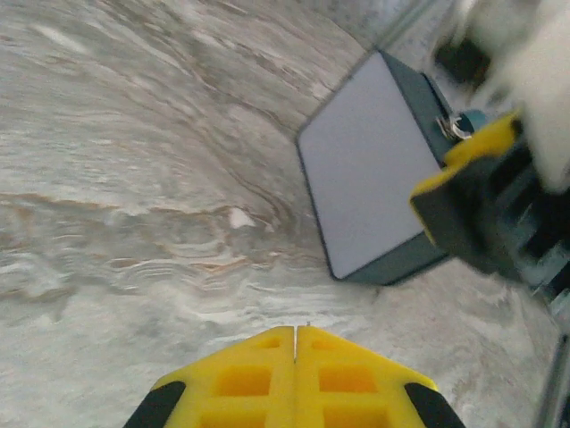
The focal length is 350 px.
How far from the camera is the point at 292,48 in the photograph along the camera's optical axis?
1.646ft

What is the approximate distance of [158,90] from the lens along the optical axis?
0.284m

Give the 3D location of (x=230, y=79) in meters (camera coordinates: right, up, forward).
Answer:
(-0.055, 0.139, 0.360)

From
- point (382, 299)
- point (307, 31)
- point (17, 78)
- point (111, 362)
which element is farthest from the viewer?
point (307, 31)

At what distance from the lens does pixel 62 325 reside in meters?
0.162

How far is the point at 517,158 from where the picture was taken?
0.144 metres

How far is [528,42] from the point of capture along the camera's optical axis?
117 millimetres

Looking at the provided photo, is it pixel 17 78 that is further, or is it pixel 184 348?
pixel 17 78

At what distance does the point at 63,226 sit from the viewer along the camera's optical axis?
0.608 feet

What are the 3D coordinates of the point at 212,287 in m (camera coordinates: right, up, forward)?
(-0.046, -0.046, 0.222)

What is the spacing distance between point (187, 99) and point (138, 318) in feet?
0.630

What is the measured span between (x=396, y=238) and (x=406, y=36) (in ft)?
2.375

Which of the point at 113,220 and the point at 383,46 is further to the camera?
the point at 383,46

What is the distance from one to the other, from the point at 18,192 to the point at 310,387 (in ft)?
0.621

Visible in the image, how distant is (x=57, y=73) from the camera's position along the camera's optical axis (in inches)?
9.15

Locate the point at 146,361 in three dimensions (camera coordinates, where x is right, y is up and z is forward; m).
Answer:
(-0.070, -0.075, 0.177)

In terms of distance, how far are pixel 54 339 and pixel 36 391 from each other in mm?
21

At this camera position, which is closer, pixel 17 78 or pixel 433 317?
pixel 17 78

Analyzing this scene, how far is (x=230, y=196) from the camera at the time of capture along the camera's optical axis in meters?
0.273

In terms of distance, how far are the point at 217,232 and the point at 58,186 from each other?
9.9 centimetres

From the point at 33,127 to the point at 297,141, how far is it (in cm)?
23.4

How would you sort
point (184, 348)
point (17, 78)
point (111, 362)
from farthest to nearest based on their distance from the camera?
point (17, 78), point (184, 348), point (111, 362)

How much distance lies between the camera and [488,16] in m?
0.121
